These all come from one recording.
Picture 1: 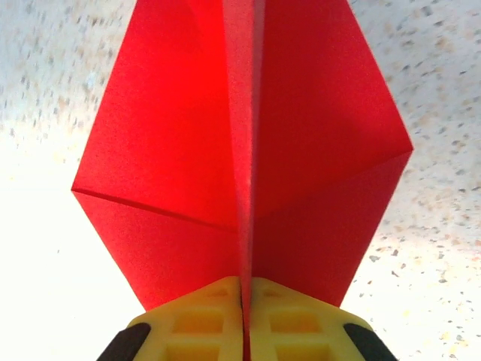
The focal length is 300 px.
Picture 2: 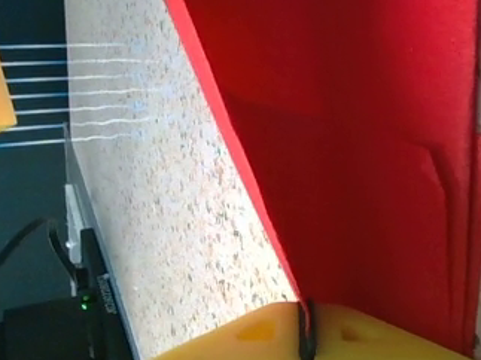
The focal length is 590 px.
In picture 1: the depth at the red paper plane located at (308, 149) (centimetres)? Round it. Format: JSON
{"result_cm": 9}
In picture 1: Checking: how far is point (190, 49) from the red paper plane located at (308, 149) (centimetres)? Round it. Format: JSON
{"result_cm": 4}
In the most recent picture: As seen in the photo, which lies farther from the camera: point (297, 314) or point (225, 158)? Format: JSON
{"result": "point (225, 158)"}
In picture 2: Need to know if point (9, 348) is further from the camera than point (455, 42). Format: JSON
{"result": true}
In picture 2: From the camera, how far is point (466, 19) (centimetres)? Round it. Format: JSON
{"result_cm": 7}
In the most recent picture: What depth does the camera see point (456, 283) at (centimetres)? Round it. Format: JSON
{"result_cm": 8}
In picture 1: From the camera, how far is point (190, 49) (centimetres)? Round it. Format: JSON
{"result_cm": 8}
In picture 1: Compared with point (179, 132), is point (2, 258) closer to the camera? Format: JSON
{"result": false}
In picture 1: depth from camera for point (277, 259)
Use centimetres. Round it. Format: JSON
{"result_cm": 9}
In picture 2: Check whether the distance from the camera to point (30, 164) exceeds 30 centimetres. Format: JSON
{"result": true}
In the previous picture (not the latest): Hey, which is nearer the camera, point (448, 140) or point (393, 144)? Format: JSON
{"result": "point (393, 144)"}
